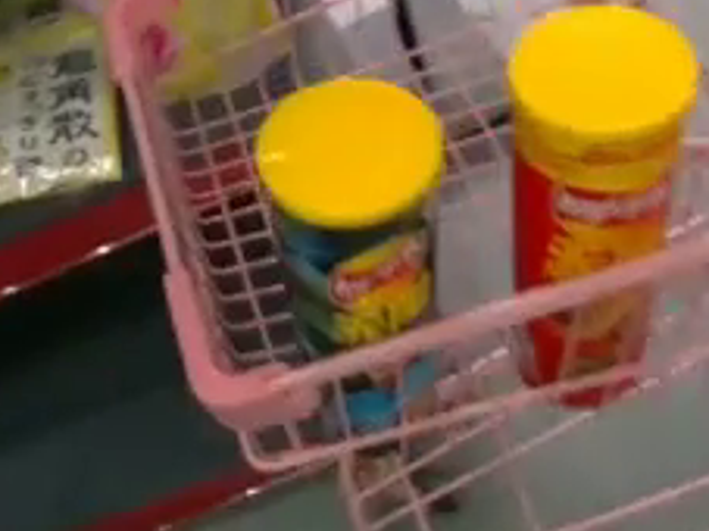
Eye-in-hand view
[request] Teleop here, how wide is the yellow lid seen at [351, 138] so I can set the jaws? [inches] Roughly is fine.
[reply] I'd say 3 in.
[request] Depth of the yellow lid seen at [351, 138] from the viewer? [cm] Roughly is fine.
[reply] The depth is 38 cm.
